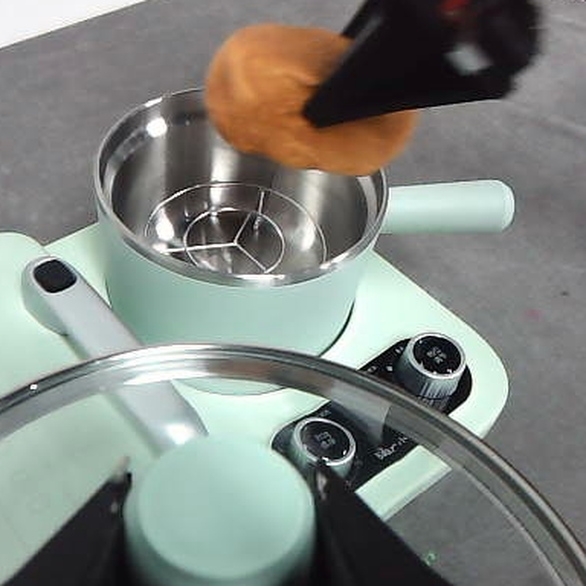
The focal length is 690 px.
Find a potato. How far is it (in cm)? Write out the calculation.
Location: (289, 96)
Endpoints: (288, 165), (332, 32)
Size in the image = sqrt((332 - 288)^2 + (165 - 32)^2) = 140 px
Real size ≈ 6.1 cm
Depth = focal length * real size / size in the image = 690 * 6.1 / 140 = 30.1 cm
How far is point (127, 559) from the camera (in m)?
0.100
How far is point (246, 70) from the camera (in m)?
0.304
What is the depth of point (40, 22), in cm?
70.4
